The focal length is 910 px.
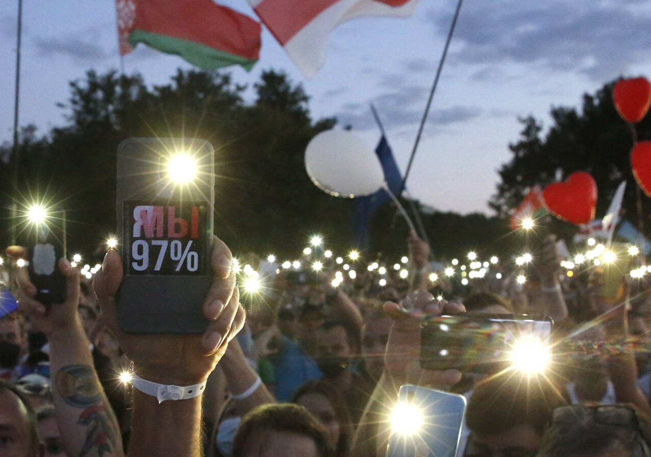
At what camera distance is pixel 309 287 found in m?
13.3

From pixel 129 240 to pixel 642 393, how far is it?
440cm

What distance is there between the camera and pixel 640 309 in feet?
33.6

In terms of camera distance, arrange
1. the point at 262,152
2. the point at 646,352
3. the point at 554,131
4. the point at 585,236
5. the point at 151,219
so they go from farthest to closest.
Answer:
1. the point at 554,131
2. the point at 262,152
3. the point at 585,236
4. the point at 646,352
5. the point at 151,219

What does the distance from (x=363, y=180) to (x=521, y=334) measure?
6.93 meters

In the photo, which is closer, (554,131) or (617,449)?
(617,449)

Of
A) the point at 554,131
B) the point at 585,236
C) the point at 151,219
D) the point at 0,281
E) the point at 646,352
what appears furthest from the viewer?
the point at 554,131

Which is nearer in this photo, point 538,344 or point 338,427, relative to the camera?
point 538,344

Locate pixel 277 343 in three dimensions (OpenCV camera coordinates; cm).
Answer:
(-44, 104, 825)

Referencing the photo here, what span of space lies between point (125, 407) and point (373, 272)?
22.4 meters

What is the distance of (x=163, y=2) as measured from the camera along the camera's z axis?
33.7ft

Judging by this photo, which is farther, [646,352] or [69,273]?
[646,352]

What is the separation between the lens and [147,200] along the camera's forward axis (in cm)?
153

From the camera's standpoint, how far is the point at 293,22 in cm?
854

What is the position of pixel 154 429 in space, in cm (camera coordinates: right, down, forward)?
(-32, 37, 167)

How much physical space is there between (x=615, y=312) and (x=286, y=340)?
2901 mm

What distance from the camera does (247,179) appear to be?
3445 centimetres

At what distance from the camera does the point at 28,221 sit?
15.9ft

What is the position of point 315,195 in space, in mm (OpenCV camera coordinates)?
(-447, -1292, 36047)

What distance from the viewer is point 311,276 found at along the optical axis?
16719mm

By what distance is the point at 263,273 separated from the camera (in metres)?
10.6

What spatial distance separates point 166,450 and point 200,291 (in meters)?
0.35

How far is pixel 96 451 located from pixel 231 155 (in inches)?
1260
